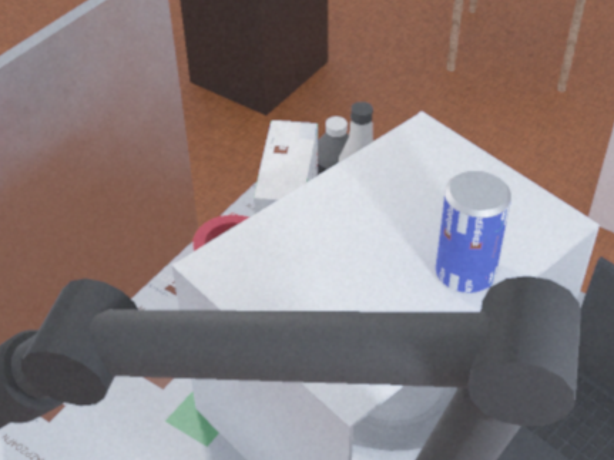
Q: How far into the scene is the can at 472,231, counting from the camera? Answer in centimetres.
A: 92.6
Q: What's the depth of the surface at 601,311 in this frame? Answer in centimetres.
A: 116.1
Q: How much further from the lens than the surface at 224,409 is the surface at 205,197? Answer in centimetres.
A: 167.1
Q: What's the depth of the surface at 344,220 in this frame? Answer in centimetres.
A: 107.6
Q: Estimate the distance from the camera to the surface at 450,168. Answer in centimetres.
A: 113.5
